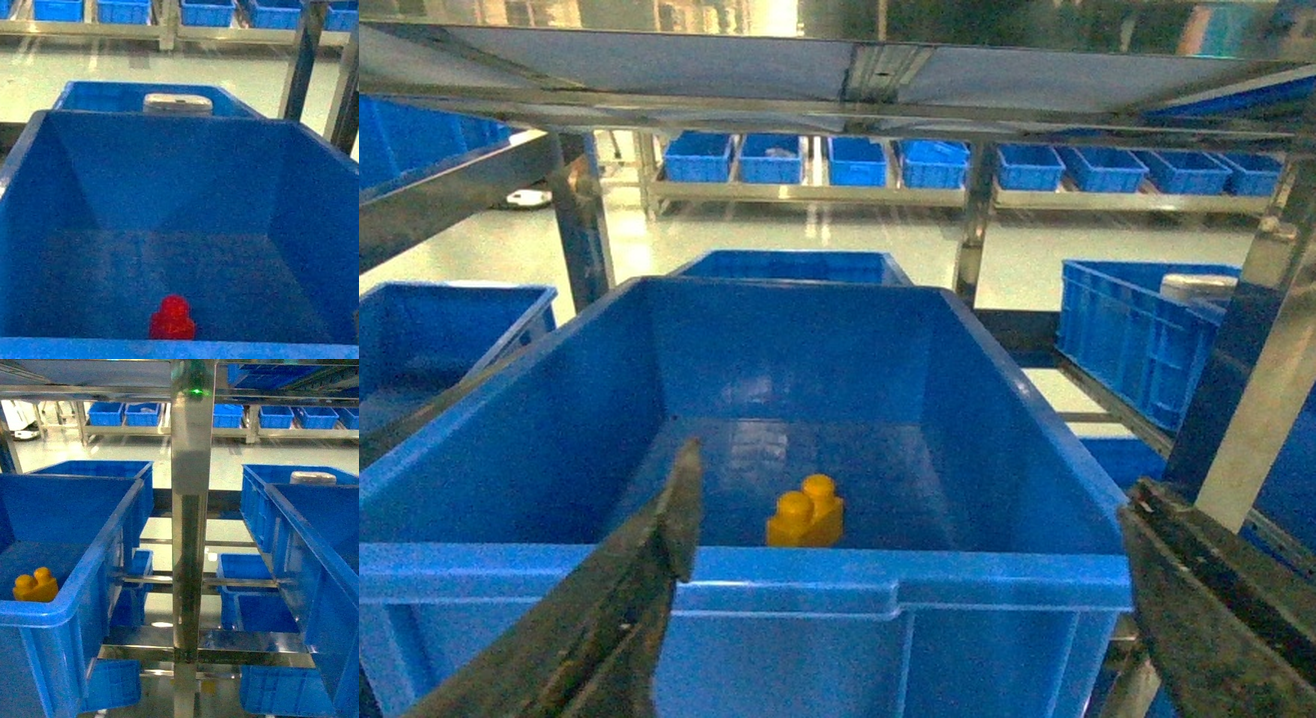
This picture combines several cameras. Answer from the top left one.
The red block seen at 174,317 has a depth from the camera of 19 in.
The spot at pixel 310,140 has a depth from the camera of 26 in.
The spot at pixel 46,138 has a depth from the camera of 25 in.
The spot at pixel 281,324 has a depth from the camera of 22 in.
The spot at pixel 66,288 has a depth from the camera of 23 in.
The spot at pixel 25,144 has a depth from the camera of 21 in.
